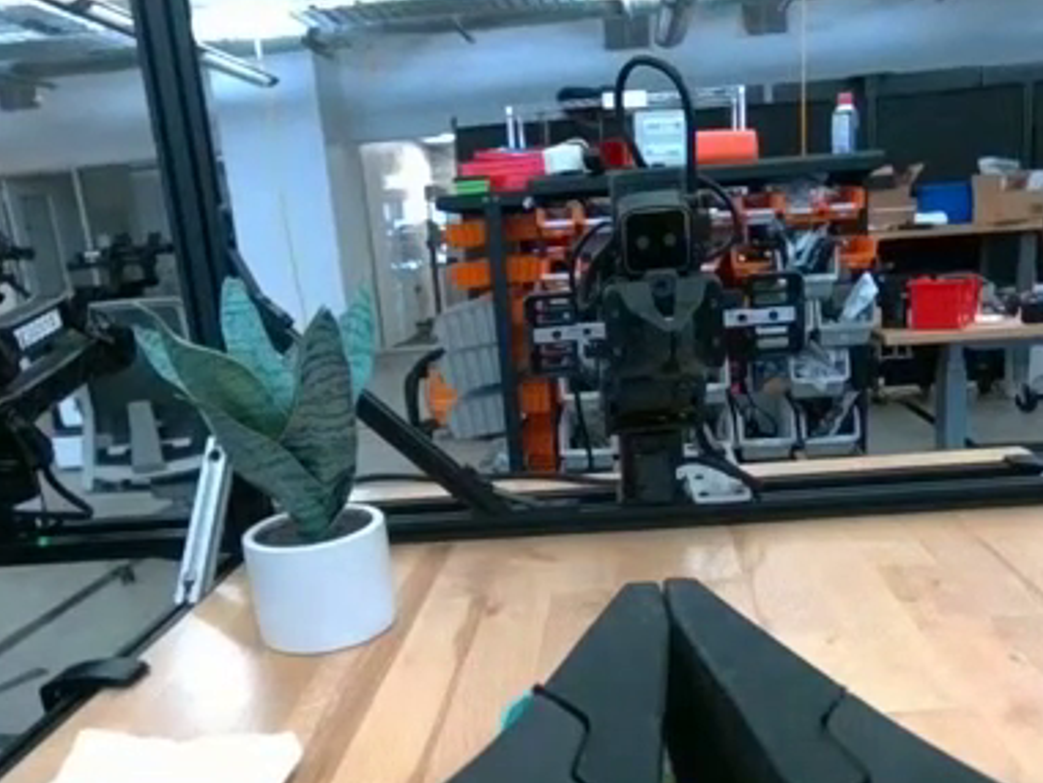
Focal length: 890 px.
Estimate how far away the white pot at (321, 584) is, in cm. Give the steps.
Physical span ≈ 8.9 cm
Opposite edges: (252, 591), (390, 571)
Span in the image = √((390 − 252)² + (591 − 571)²) = 139 px
Depth = focal length × physical span / span in the image = 890 × 8.9 / 139 = 57.0 cm
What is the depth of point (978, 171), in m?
4.08
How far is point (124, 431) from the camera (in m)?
3.32
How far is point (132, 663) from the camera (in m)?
0.57
